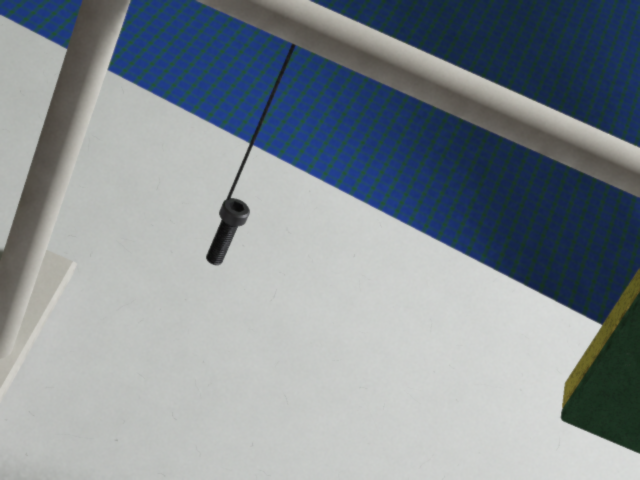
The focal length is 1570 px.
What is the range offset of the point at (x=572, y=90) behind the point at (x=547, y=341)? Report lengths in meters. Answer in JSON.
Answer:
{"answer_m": 1.88}
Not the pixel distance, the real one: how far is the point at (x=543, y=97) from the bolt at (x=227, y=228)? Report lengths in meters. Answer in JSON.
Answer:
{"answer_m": 2.14}
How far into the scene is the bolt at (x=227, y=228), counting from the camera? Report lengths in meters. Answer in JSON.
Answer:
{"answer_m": 0.68}
